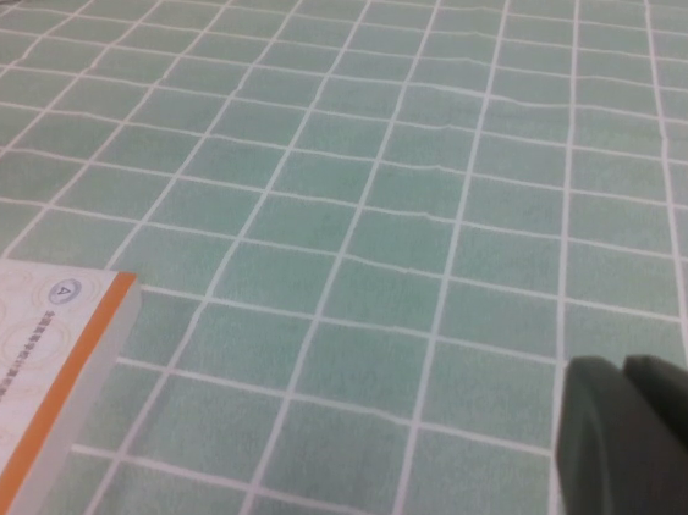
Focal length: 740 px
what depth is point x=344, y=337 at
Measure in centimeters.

approx. 28.9 centimetres

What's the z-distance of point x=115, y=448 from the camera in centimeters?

approx. 24.9 centimetres

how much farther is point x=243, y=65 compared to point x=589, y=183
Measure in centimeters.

approx. 9.1 centimetres

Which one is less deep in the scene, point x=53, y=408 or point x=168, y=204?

point x=53, y=408

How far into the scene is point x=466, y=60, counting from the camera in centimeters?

approx. 46.4 centimetres

